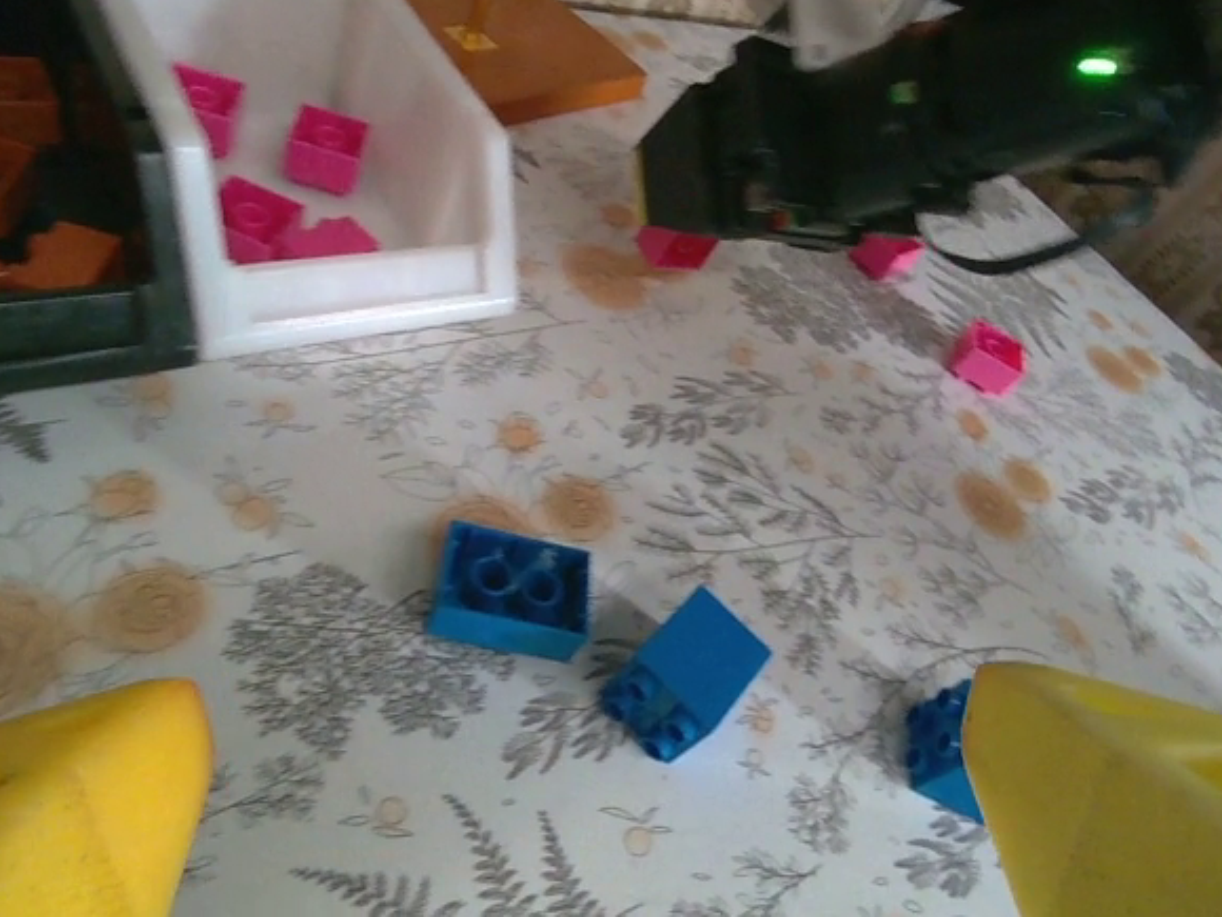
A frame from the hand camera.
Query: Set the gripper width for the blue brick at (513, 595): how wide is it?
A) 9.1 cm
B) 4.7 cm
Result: B
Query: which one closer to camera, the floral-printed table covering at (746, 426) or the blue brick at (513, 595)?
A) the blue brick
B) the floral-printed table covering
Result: A
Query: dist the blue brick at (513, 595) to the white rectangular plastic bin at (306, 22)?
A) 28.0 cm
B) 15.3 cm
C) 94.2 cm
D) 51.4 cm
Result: A
